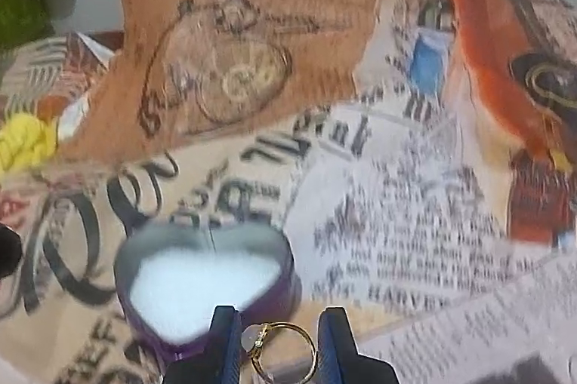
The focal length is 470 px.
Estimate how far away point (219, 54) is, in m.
0.590
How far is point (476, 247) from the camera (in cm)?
27.0
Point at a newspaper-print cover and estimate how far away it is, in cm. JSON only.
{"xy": [513, 276], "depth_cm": 25.3}
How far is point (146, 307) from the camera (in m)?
0.228
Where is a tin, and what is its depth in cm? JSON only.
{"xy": [205, 278], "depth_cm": 25.4}
